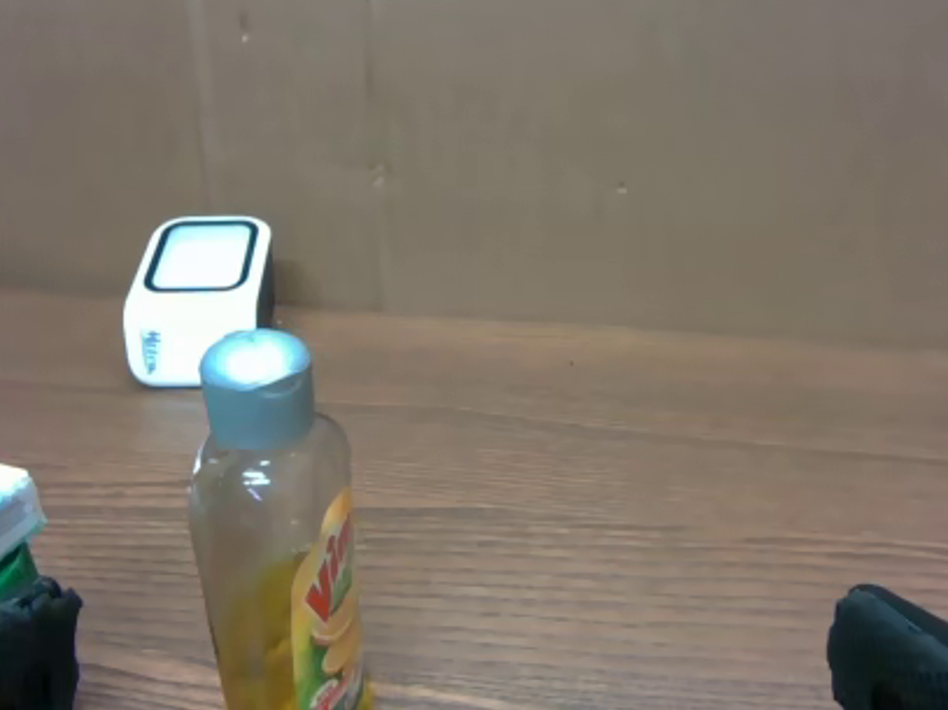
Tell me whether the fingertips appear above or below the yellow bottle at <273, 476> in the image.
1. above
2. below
2.

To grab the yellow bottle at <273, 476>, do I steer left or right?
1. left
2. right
1.

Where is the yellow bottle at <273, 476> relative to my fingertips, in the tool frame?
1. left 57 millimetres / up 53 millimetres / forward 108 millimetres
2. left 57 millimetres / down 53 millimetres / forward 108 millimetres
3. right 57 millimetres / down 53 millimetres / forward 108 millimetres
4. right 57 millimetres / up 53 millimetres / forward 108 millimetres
2.

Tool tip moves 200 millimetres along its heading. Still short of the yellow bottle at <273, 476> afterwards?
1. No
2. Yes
1.

